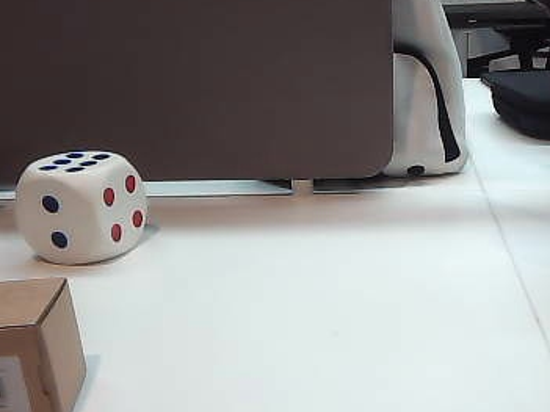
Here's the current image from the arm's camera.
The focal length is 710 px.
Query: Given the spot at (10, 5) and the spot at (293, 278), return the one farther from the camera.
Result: the spot at (10, 5)
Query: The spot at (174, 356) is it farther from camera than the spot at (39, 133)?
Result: nope
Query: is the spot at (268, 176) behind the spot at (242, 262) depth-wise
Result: yep
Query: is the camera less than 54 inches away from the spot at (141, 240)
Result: yep
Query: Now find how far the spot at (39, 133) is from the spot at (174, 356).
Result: 15.6 inches
